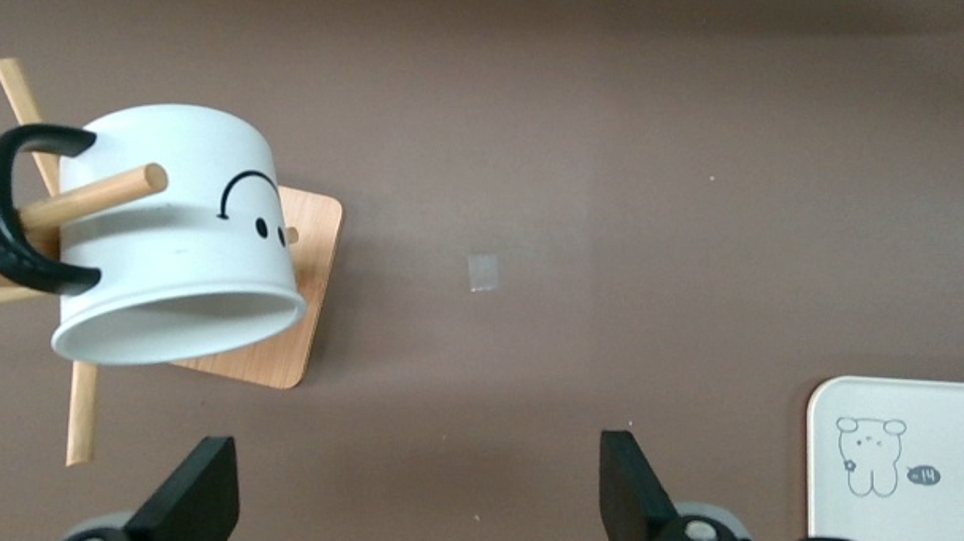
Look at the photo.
Input: Does the cup lie closer to the camera than the wooden block @ (x=273, y=362), or farther from it?
Output: closer
Input: So in this frame, is the gripper off to the left or the right of the wooden block @ (x=273, y=362)?
Output: right
Input: In the image, is the cup up or down from the wooden block @ (x=273, y=362)?
Output: up
Input: From the camera's view, does the gripper sit left or right of the cup?
Output: right
